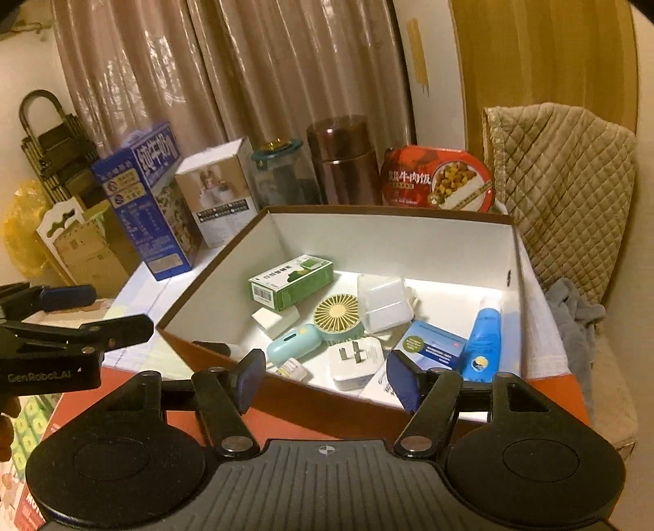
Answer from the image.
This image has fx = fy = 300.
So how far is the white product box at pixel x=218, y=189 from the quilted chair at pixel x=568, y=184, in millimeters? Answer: 710 millimetres
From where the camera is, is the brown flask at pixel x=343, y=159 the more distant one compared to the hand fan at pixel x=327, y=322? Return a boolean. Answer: true
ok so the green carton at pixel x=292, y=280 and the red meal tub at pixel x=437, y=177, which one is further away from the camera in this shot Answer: the red meal tub
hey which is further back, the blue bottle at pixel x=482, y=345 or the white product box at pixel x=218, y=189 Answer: the white product box
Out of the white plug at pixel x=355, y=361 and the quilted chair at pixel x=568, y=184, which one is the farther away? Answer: the quilted chair
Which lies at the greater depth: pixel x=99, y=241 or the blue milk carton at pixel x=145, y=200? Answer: pixel x=99, y=241
